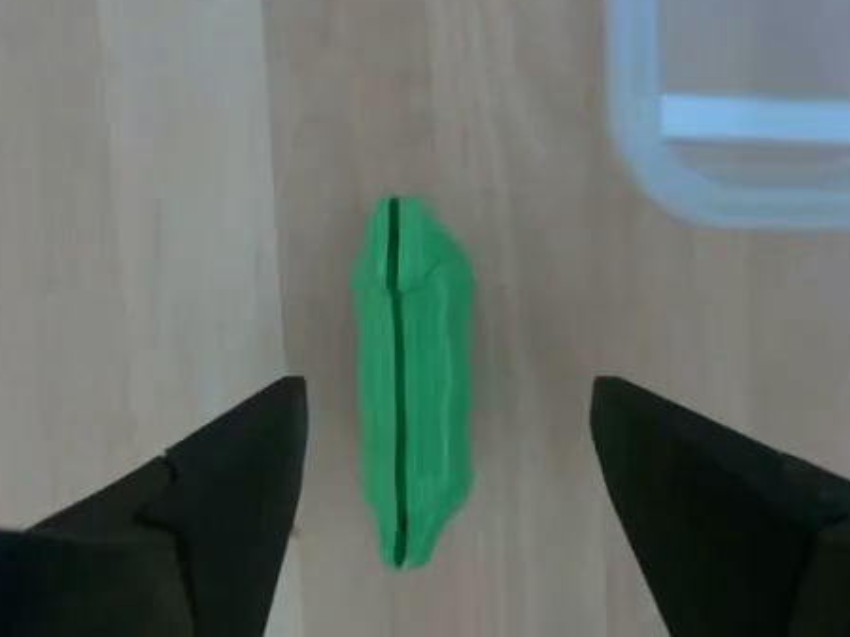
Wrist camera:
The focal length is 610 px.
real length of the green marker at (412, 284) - 9.3 cm
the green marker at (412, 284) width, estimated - 2.9 cm
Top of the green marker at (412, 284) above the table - 2.8 cm
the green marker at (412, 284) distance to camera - 15.0 cm
